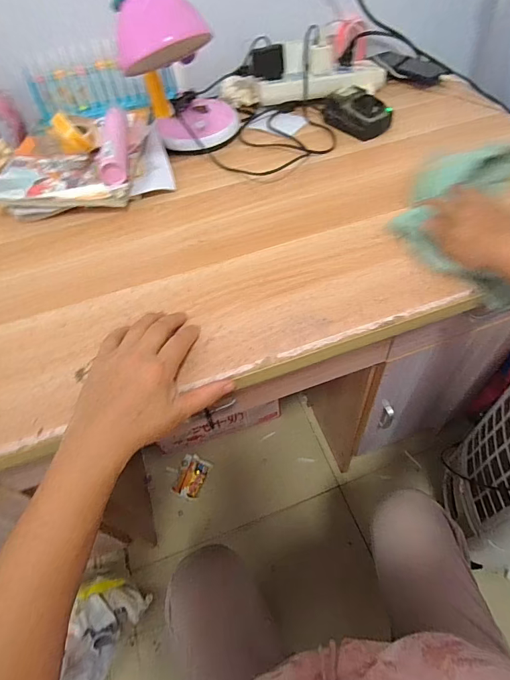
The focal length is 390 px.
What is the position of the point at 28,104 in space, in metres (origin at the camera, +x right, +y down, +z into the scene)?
(-0.363, -0.378, 0.619)

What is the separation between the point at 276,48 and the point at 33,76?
388 millimetres

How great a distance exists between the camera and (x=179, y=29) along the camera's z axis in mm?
416

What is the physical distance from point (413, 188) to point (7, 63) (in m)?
0.623

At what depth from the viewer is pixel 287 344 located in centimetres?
39.2

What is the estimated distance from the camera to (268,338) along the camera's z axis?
1.309ft

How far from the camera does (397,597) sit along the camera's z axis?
513 millimetres

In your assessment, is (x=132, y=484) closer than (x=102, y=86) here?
No

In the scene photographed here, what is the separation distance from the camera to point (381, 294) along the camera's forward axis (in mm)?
418

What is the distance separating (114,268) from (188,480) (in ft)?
2.270

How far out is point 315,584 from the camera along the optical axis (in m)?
0.907

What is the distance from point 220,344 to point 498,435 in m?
0.546

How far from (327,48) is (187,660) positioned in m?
0.923

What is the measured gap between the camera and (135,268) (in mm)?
470

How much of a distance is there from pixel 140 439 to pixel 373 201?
411mm

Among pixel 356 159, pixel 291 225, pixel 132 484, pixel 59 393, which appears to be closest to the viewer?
pixel 59 393

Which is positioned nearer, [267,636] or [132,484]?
[267,636]

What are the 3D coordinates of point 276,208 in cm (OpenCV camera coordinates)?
(3.0, -18.0, 52.6)

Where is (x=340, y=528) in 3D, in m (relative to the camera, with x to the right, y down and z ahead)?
(0.209, 0.454, 0.952)

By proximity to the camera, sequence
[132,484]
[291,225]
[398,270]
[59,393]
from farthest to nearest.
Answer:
[132,484]
[291,225]
[398,270]
[59,393]

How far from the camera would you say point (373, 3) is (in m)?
0.782

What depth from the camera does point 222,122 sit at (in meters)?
0.616

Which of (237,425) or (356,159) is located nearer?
(356,159)
